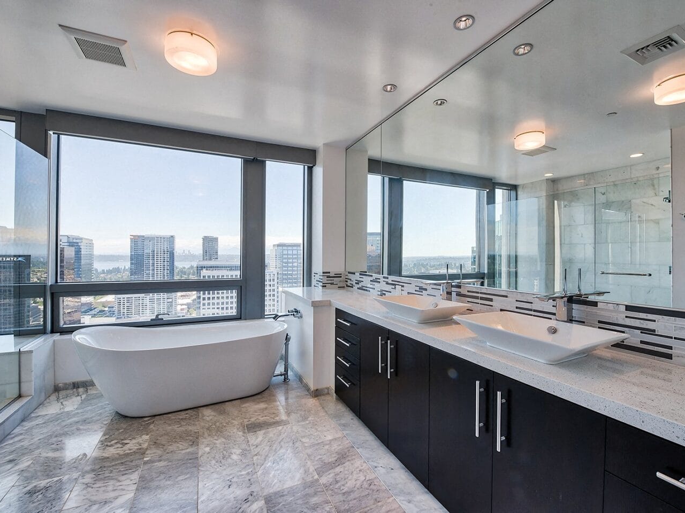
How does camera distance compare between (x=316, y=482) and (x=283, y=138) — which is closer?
(x=316, y=482)

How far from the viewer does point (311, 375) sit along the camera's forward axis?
300 cm

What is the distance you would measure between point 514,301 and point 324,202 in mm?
2428

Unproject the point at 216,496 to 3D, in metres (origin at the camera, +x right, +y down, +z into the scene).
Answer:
(-0.68, 1.30, 1.78)

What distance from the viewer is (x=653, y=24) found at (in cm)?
127

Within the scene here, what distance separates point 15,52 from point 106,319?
2318mm

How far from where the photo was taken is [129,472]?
1.98 metres

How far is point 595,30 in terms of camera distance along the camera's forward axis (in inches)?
58.3

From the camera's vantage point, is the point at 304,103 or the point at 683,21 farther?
the point at 304,103

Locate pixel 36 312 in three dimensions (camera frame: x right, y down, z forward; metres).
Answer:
(-2.76, 0.51, 3.04)

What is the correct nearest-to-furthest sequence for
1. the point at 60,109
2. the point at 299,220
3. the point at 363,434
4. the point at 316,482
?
the point at 316,482 → the point at 363,434 → the point at 60,109 → the point at 299,220

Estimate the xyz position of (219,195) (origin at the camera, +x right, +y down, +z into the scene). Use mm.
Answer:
(-1397, -699, 3753)

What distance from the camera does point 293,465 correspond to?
6.66 ft

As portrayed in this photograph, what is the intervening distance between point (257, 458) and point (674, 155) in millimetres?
2650

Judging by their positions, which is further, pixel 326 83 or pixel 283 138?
pixel 283 138

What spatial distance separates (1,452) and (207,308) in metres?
1.81

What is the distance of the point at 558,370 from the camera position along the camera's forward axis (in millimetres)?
1140

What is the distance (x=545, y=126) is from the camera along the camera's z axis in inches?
68.7

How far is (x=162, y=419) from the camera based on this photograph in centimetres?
260

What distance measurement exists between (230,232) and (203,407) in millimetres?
1864

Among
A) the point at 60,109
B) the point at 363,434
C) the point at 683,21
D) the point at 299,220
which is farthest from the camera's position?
the point at 299,220

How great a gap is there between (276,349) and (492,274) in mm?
1984

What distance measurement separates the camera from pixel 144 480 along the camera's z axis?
6.28 feet
